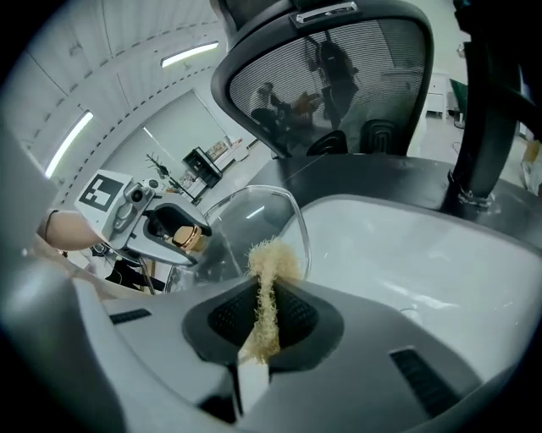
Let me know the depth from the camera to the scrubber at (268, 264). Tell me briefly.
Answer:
It's roughly 9.8 cm from the lens.
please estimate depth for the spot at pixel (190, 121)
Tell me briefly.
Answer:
Around 270.6 cm.
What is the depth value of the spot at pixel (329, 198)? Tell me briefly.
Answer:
16.6 cm.
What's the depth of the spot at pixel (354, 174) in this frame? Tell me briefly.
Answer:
16.4 cm.
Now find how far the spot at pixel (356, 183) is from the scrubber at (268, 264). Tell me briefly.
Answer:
I get 15.5 cm.
